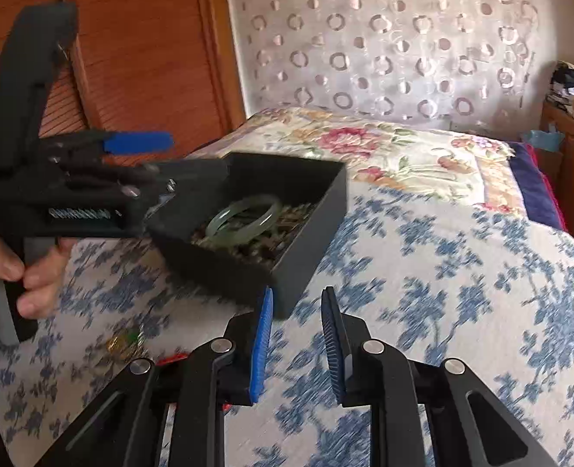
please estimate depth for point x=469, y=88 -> 135.0 centimeters
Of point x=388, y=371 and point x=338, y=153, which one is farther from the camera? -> Point x=338, y=153
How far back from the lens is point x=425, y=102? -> 160.0 centimeters
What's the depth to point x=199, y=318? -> 18.9 centimeters
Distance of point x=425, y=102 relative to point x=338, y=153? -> 120.2 centimeters
